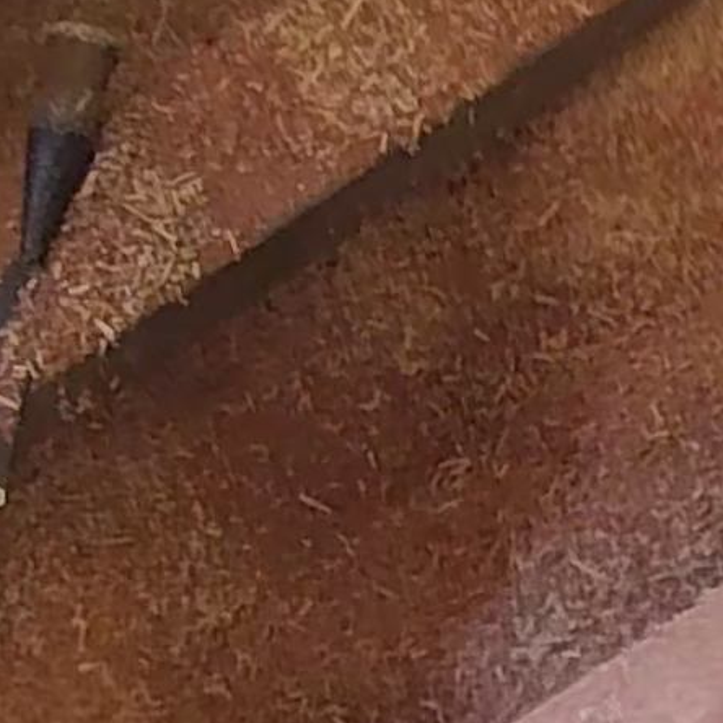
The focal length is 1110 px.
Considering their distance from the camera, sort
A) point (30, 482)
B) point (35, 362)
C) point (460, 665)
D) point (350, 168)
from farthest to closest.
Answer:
point (30, 482) → point (460, 665) → point (350, 168) → point (35, 362)

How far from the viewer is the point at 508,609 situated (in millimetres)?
716

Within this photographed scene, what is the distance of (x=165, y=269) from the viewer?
0.54 metres

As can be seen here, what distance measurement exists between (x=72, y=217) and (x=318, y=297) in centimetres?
28.2

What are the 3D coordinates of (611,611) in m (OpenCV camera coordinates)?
(0.155, 0.156, 0.704)

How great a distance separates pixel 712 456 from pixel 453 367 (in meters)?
0.18

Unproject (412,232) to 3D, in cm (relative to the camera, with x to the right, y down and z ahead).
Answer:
(3.7, -9.4, 79.9)

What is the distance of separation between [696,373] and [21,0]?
77.6 cm

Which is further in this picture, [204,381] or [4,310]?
[204,381]

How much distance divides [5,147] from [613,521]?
0.63m

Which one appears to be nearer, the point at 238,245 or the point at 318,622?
the point at 238,245

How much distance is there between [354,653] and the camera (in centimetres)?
71.9

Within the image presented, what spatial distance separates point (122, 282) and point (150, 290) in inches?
0.55

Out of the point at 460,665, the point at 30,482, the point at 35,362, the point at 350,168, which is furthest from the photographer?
the point at 30,482

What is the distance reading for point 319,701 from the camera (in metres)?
0.70

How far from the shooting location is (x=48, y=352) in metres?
0.52

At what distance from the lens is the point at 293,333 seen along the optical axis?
80.1 cm

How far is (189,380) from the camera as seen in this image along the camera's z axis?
795 mm

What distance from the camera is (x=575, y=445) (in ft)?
2.38

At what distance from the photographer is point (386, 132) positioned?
23.12 inches

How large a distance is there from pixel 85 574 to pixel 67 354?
25.6 cm

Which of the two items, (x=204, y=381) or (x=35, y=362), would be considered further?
(x=204, y=381)

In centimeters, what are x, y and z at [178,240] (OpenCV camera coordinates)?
(-9.2, -6.1, 55.0)
